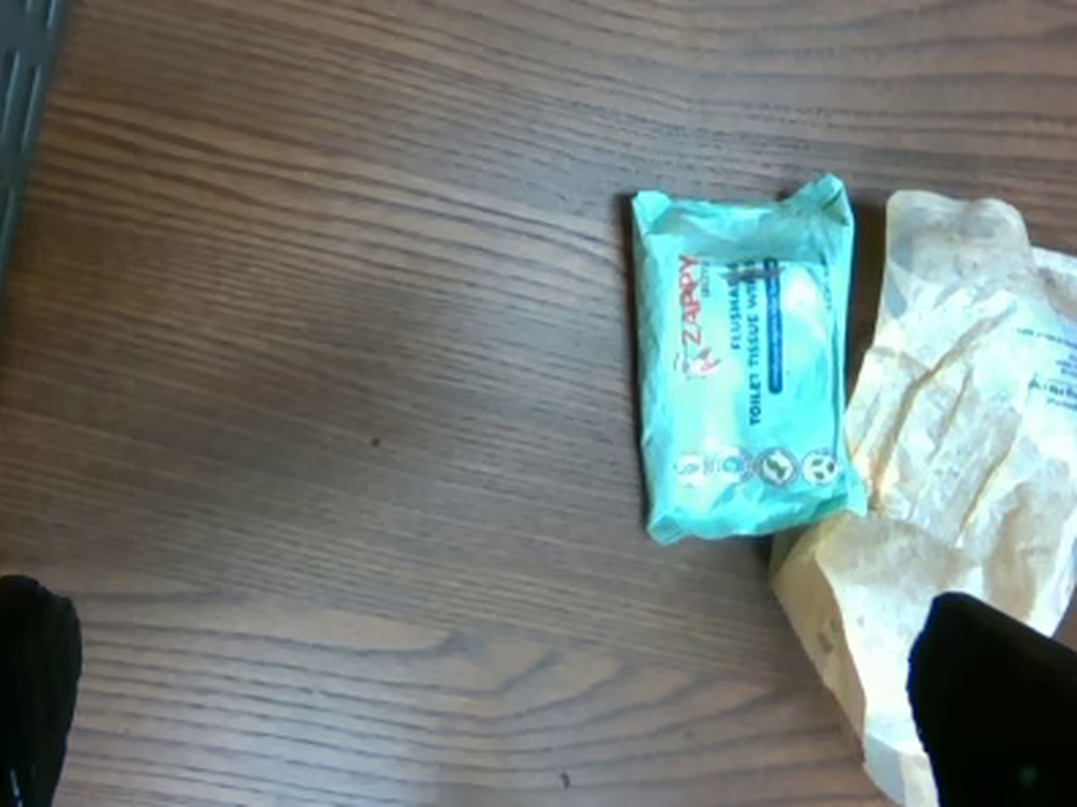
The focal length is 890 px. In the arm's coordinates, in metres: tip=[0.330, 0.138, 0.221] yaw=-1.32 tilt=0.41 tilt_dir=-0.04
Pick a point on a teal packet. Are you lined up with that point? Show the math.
Teal packet: pixel (740, 263)
Where the gripper would land: (410, 370)
Gap right in the image ≈ 0.113 m
Gap up in the image ≈ 0.040 m
Image right, in the arm's axes = (cos(yaw), sin(yaw)) = (cos(-1.32), sin(-1.32)) = (0.248, -0.969)
Image up, in the arm's axes = (-sin(yaw), cos(yaw)) = (0.969, 0.248)
Move = gap right × image right + gap up × image up = 0.113 × (0.248, -0.969) + 0.040 × (0.969, 0.248) = (0.067, -0.100) m
Goal = tip + move = (0.330, 0.138) + (0.067, -0.100) = (0.397, 0.038) m
Length of the move = √(0.067² + (-0.100)²) = 0.120 m
Lined up (within 0.02 m)? 0.120 ≥ 0.02, so no
